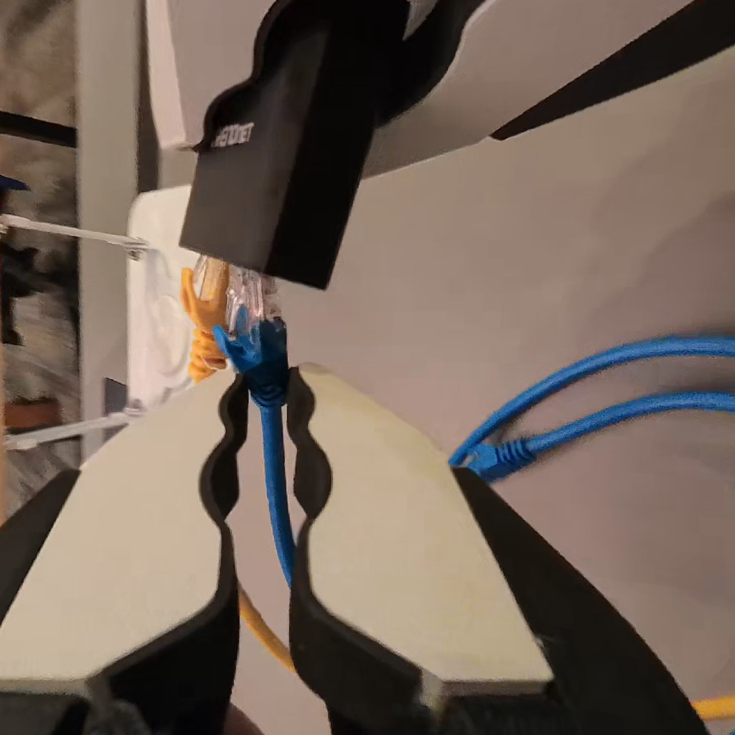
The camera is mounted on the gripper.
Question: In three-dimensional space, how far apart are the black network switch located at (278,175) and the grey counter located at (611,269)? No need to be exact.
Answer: 7 in

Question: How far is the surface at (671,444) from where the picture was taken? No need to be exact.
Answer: 9 in

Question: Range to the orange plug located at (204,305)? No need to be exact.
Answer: 5 in

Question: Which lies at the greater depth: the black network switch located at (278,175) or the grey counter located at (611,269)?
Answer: The grey counter

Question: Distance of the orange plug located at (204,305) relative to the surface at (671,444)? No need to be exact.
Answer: 7 in

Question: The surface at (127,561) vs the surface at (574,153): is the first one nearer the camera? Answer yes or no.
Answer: Yes

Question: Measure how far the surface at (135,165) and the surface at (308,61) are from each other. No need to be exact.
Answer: 18 in

